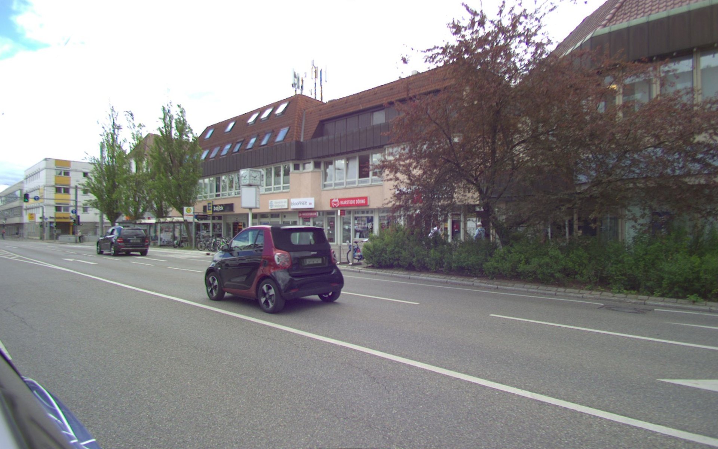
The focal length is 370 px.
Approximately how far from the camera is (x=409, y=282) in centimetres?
1115

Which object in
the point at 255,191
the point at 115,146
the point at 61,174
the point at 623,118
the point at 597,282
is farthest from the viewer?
the point at 61,174

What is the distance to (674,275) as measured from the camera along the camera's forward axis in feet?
25.5

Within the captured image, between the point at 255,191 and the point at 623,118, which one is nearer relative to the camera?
the point at 623,118

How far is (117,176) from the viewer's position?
45875 mm

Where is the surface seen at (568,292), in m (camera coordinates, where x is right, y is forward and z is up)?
(5.13, 8.91, -1.61)

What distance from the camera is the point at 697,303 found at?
7258mm

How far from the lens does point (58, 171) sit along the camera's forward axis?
71026 millimetres

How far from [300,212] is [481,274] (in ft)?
70.2

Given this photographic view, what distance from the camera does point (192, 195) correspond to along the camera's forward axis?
31881 millimetres

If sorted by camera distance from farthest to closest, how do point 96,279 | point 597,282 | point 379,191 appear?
1. point 379,191
2. point 96,279
3. point 597,282

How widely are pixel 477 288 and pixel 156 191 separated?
35960mm

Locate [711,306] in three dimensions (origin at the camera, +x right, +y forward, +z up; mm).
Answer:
(6780, 7070, -1532)

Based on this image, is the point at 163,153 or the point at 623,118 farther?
the point at 163,153

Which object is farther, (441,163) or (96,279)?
(441,163)

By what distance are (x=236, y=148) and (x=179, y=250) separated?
1112 centimetres

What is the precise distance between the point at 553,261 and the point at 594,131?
3.87 m

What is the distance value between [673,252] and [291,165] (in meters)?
26.2

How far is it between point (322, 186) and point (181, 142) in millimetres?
12850

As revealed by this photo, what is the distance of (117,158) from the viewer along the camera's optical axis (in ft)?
129

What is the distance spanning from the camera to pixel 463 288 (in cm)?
982

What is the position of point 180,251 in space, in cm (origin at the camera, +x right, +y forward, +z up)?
(-1307, 2822, -210)

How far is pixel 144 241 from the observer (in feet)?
72.2
